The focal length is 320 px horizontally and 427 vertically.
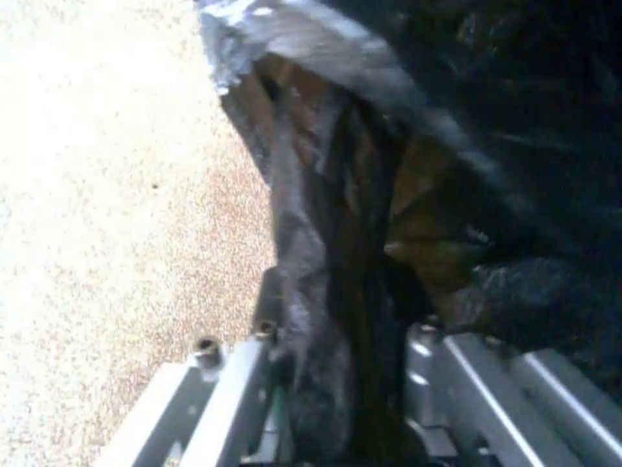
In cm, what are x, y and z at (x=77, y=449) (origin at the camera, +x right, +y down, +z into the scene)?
(-20.5, 14.1, 27.5)

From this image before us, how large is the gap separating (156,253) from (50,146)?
13.9 centimetres

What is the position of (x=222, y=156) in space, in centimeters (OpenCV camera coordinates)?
(-9.7, -6.6, 35.1)

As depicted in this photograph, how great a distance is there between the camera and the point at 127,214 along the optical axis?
1.057 feet

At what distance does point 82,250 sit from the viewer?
1.012 feet

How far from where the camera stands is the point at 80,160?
0.33 meters

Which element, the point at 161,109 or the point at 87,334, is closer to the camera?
the point at 87,334

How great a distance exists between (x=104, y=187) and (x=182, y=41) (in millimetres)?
155

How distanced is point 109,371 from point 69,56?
0.859 ft

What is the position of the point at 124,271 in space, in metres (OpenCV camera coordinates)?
(-0.183, 0.027, 0.311)

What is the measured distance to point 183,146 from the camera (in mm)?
346

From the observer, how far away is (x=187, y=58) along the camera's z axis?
366 mm

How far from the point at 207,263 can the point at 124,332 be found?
9.0 centimetres

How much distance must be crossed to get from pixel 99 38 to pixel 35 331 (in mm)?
243

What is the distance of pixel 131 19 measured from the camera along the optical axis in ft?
1.19

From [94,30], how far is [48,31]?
0.153 feet

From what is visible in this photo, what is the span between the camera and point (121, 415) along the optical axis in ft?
0.94

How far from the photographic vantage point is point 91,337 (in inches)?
11.62

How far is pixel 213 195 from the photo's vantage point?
341mm
